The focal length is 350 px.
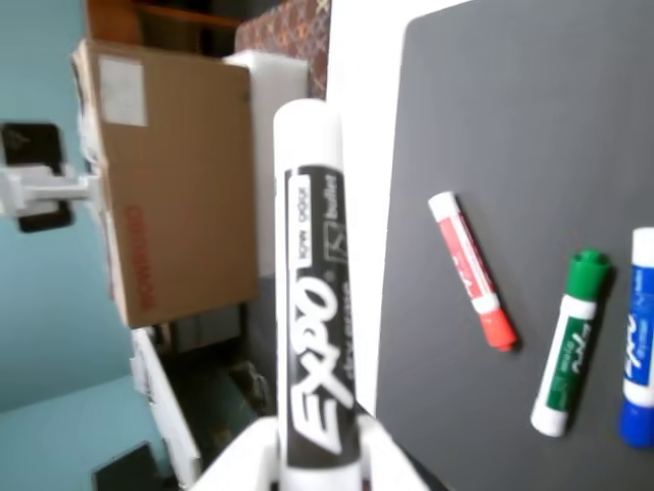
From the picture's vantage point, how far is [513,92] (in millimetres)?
242

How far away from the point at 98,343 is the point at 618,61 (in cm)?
361.9

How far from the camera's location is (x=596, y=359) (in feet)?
0.727

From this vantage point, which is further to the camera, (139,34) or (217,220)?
(139,34)

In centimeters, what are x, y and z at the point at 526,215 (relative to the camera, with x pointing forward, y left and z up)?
(24.5, -13.9, 2.4)

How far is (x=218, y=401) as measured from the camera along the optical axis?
293.9 centimetres

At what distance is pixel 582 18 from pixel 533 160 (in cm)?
8.3

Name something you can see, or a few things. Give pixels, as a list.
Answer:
- black marker (316, 308)

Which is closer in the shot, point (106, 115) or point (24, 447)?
point (106, 115)

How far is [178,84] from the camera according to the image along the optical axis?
55.6cm

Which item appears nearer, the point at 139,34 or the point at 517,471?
the point at 517,471

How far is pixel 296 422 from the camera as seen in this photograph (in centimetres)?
10.1

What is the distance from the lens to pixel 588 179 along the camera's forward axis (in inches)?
8.39

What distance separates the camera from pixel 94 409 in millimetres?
3029

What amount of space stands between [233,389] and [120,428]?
3.114 ft

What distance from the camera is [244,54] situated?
2.056 ft

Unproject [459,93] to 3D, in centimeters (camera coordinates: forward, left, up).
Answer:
(27.6, -10.4, 12.1)

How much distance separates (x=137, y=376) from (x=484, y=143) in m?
3.676
